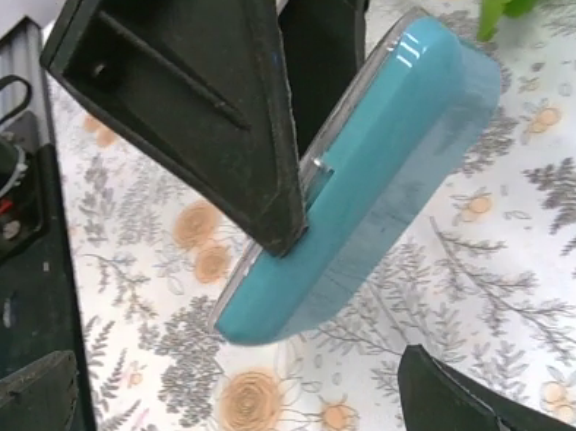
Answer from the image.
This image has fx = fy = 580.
The overall length of the tray at <382, 176> works out to 10.4 cm.
